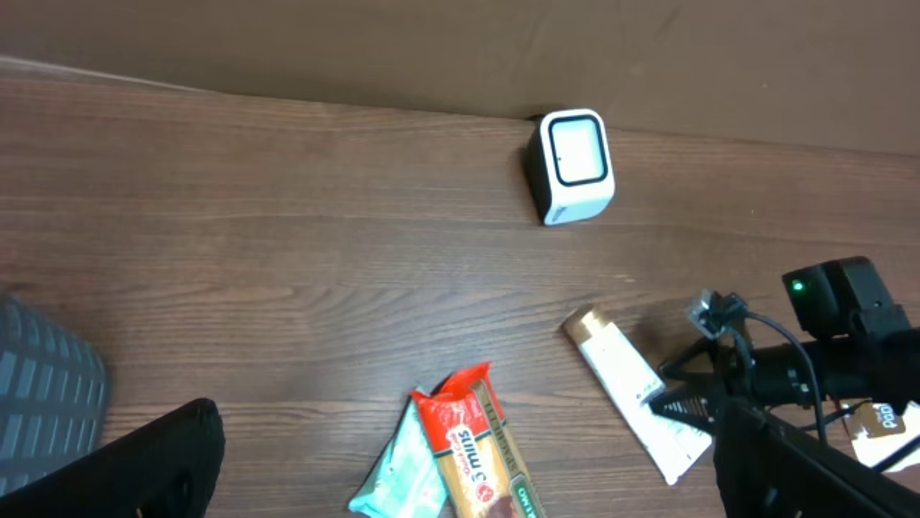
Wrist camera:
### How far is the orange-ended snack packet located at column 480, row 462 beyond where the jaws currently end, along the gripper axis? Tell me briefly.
It's 263 millimeters.

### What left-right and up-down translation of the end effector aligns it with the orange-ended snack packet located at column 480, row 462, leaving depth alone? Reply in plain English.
18 millimeters right and 319 millimeters down in the gripper's own frame.

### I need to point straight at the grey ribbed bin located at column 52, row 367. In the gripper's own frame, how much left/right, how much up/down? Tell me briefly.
Move the gripper 304 millimeters left and 150 millimeters down.

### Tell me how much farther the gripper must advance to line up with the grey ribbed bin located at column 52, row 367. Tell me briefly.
The grey ribbed bin located at column 52, row 367: 201 millimeters.

